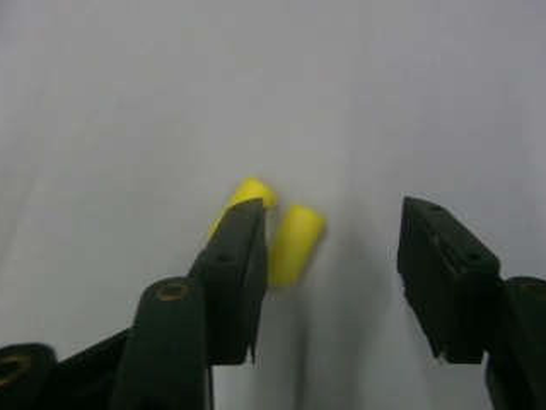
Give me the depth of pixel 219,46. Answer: 14.9 centimeters
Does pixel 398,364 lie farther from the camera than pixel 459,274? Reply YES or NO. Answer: YES
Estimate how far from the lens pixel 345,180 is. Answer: 12.7 centimeters
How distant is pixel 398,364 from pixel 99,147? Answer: 12.5 centimeters
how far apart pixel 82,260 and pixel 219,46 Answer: 9.4 centimeters
